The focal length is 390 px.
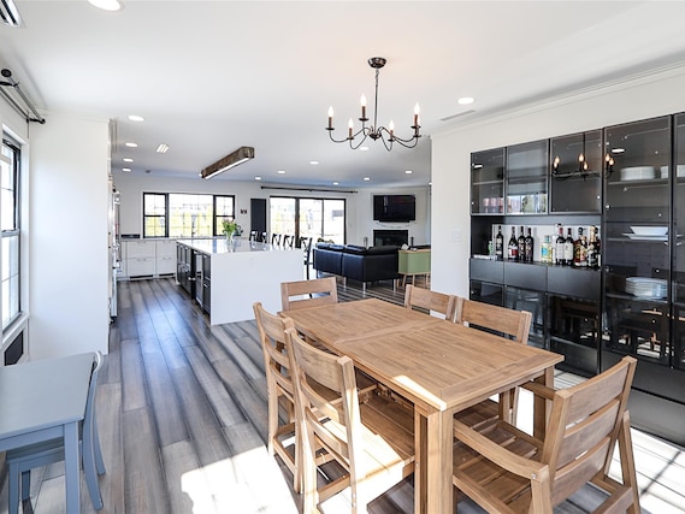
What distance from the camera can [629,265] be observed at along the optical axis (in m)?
2.71

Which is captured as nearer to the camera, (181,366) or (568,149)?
(568,149)

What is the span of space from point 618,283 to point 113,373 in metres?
4.23

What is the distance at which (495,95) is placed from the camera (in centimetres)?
319

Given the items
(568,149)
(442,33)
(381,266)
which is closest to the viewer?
(442,33)

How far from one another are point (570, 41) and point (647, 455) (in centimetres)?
250

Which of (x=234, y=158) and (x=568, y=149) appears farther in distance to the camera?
(x=234, y=158)

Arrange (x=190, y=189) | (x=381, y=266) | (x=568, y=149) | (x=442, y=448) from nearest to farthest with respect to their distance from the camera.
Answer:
(x=442, y=448), (x=568, y=149), (x=381, y=266), (x=190, y=189)

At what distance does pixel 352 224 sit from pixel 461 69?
9704mm

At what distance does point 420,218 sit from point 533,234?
8741mm

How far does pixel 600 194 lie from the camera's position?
113 inches

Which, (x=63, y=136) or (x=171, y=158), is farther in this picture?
(x=171, y=158)

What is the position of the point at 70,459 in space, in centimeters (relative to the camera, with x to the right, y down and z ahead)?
(-100, 75, 146)

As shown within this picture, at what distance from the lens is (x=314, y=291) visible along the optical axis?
2.94 metres

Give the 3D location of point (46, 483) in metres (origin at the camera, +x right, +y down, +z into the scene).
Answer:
(-1.54, 1.18, 2.07)

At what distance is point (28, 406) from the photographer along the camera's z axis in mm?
1482

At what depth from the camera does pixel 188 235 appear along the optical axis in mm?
9837

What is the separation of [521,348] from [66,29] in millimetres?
2965

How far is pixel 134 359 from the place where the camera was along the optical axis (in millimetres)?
3911

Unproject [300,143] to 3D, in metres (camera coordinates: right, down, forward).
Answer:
(-0.57, -1.56, 5.34)

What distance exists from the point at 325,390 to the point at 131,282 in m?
8.11

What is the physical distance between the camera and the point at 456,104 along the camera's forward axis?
11.2 feet

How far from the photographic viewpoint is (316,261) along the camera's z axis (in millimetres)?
9444
